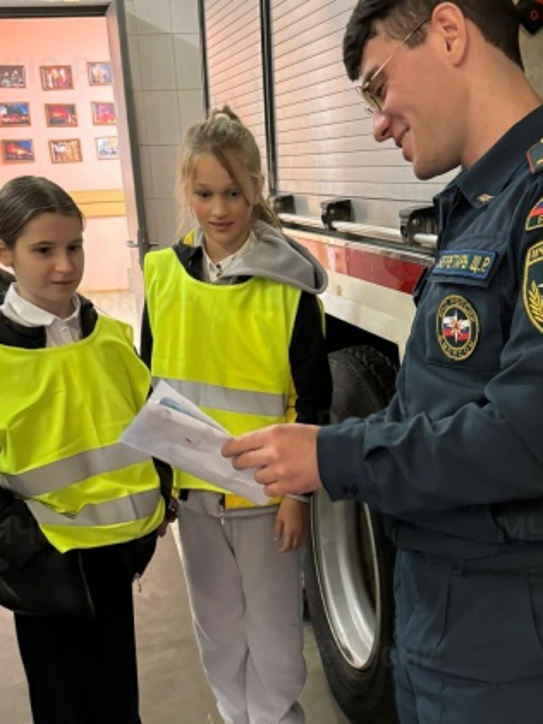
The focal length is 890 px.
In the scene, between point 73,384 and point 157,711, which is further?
point 157,711

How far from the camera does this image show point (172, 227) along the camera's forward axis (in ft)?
22.9

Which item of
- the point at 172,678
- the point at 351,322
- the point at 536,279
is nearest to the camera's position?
the point at 536,279

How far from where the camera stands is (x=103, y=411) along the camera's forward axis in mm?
1914

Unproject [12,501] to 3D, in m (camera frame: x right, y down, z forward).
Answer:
(-0.54, 0.29, 1.85)

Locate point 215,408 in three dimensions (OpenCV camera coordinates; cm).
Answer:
(-13, 12, 217)

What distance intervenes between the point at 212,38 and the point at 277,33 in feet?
3.96

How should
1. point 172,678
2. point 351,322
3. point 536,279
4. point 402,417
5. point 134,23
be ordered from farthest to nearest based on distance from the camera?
point 134,23
point 172,678
point 351,322
point 402,417
point 536,279

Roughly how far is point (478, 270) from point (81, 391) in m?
0.97

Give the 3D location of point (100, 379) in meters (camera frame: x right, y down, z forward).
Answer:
(-0.36, 0.04, 1.92)

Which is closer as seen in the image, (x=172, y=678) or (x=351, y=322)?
(x=351, y=322)

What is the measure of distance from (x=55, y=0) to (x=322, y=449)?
6134 mm

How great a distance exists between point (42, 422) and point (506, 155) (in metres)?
1.07

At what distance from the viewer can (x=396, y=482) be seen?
3.86 ft

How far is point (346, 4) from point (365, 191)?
45 centimetres

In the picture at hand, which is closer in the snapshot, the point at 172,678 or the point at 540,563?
the point at 540,563

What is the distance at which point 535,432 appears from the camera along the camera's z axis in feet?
3.50

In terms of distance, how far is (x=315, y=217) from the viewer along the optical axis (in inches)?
112

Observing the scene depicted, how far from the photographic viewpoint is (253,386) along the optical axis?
2.16 metres

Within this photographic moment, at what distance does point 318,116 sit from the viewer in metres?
2.66

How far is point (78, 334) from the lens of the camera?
1961mm

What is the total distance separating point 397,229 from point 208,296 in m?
0.47

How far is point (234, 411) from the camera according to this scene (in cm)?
216
